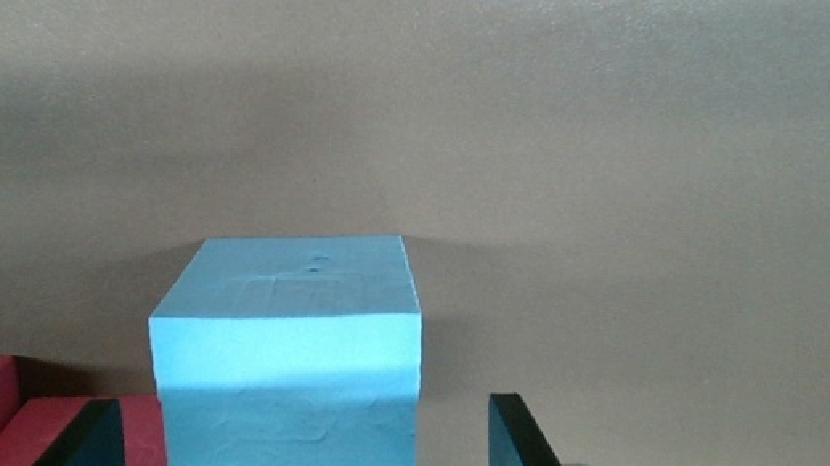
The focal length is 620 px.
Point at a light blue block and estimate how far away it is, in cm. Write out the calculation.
Pixel: (288, 338)
Edge pixels: (159, 389), (418, 389)
Apparent size = 418 - 159 = 259 px
True size ~ 5.9 cm
Depth = focal length * true size / apparent size = 620 * 5.9 / 259 = 14.1 cm
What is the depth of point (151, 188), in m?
0.191
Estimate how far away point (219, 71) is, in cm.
18.3
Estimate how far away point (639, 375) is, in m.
0.203
